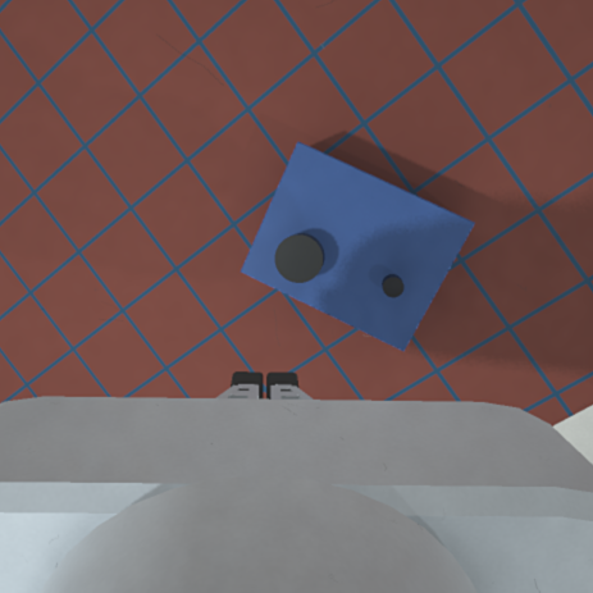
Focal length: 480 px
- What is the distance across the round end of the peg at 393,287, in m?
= 0.008
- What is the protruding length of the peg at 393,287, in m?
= 0.007
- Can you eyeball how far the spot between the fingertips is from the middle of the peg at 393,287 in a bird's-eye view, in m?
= 0.052
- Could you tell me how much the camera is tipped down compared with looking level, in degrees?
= 76
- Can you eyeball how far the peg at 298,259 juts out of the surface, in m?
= 0.008
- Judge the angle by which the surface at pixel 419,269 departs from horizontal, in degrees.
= 0
